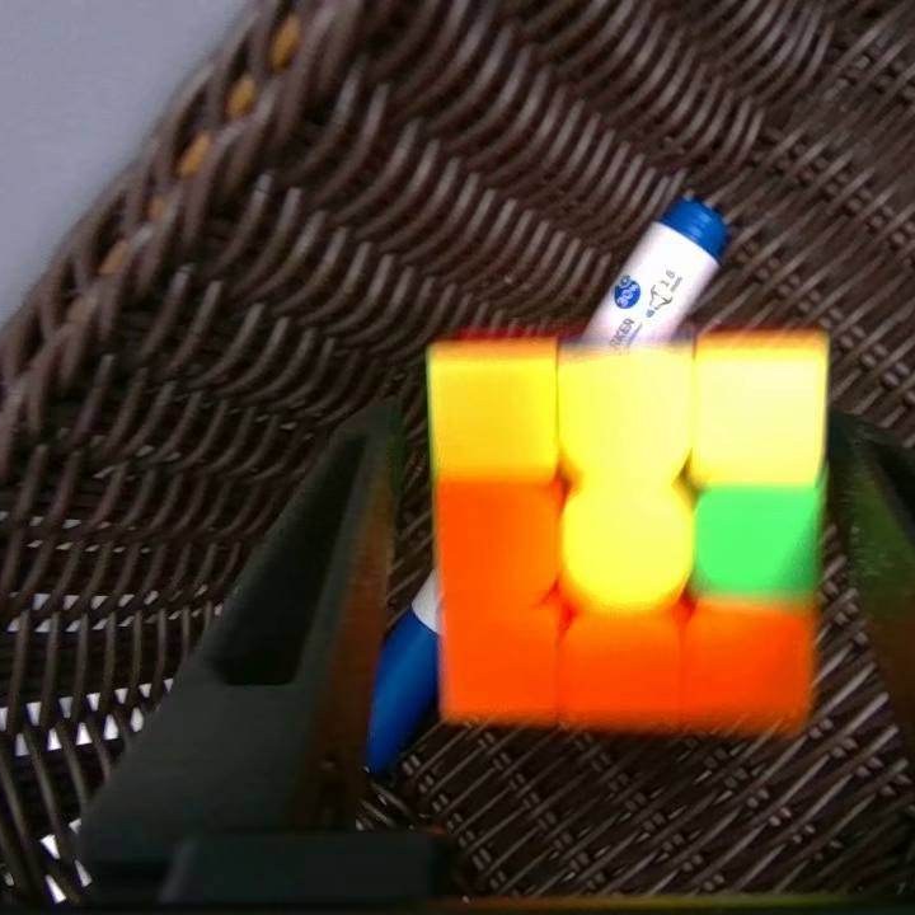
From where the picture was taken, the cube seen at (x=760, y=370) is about 12 centimeters away.
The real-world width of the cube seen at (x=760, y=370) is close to 2 centimeters.
